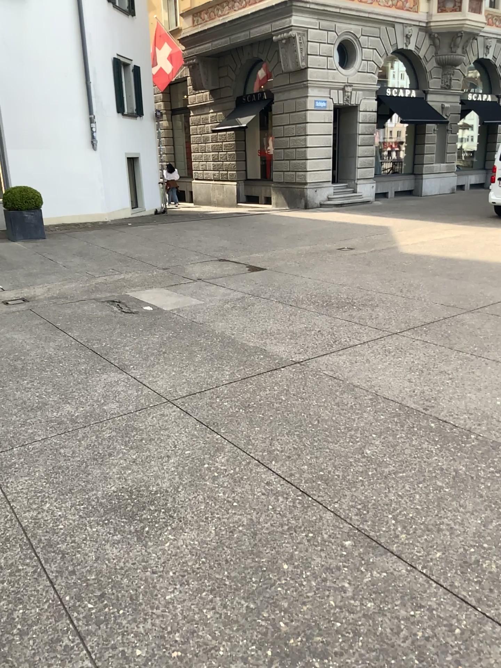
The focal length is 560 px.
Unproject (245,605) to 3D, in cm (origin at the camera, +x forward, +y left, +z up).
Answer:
(191, 1, -96)

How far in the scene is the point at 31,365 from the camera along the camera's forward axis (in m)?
4.27

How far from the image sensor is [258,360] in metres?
4.22

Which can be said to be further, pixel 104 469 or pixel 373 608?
pixel 104 469

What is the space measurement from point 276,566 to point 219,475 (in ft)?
2.28

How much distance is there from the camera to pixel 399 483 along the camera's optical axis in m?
2.60

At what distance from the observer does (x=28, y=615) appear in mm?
1905

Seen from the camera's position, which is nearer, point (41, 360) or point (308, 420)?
point (308, 420)

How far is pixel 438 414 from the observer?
10.7ft

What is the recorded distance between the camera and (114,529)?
233 cm

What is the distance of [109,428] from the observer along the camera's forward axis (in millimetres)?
3229

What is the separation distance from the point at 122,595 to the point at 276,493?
0.84 meters

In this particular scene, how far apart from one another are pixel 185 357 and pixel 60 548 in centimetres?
220

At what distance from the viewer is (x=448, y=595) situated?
1932mm

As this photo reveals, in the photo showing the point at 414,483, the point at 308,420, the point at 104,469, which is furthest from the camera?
the point at 308,420

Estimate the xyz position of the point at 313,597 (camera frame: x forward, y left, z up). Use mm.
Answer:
(1938, -222, -946)

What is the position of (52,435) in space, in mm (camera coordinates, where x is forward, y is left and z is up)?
(3158, 1122, -621)

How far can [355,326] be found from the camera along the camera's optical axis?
16.1 ft

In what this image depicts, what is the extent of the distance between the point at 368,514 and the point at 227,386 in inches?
62.7

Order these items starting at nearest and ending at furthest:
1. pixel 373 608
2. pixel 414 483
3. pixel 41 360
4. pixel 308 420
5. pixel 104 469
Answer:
pixel 373 608 → pixel 414 483 → pixel 104 469 → pixel 308 420 → pixel 41 360

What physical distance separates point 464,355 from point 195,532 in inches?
107

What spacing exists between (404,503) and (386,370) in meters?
1.60
